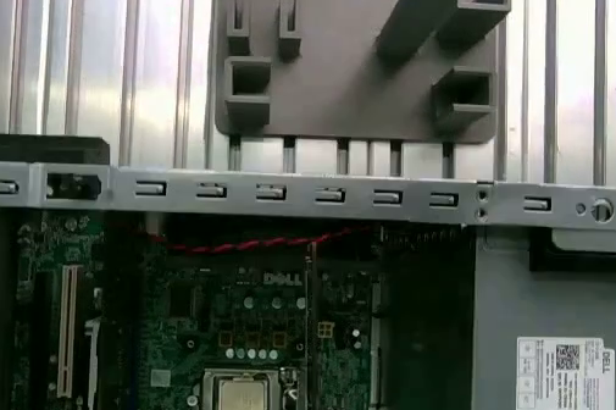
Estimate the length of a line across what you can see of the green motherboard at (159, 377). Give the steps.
True size ≈ 24.5 cm
Edge pixels: (13, 371), (370, 386)
Size in pixels = √((370 - 13)² + (386 - 371)²) = 357 px
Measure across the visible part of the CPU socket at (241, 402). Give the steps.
True size ≈ 5.4 cm
Edge pixels: (202, 401), (281, 404)
Size in pixels = √((281 - 202)² + (404 - 401)²) = 79 px
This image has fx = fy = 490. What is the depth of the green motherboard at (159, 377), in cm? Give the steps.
Depth = focal length · true size / size in pixels = 490 · 24.5 / 357 = 33.6 cm
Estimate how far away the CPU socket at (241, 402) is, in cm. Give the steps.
Depth = focal length · true size / size in pixels = 490 · 5.4 / 79 = 33.5 cm
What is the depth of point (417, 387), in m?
0.266
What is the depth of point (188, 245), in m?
0.332
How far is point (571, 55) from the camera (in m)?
0.364
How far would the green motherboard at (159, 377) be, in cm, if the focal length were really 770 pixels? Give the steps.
Depth = focal length · true size / size in pixels = 770 · 24.5 / 357 = 52.8 cm
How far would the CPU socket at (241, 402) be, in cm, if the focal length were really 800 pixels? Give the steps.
Depth = focal length · true size / size in pixels = 800 · 5.4 / 79 = 54.7 cm
